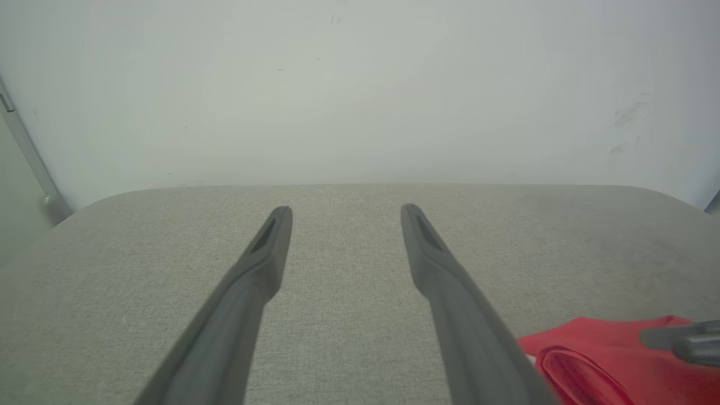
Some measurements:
* **point x=376, y=335 distance from viewpoint:** 9.1 inches
* **point x=106, y=383 observed depth:** 7.3 inches
* **line length point x=466, y=70 to point x=106, y=383:** 27.0 inches
